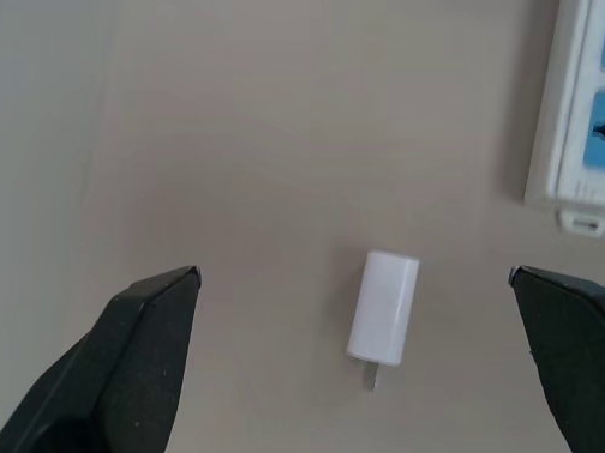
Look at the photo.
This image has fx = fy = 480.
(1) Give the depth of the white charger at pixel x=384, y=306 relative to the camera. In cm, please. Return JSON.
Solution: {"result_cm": 19.4}
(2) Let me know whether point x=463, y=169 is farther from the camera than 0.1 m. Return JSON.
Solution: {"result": true}
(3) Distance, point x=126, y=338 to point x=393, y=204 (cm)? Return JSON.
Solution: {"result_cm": 17.5}
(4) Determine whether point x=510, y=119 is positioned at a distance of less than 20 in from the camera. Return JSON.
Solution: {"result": true}
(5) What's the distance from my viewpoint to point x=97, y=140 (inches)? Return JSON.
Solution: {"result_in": 10.4}
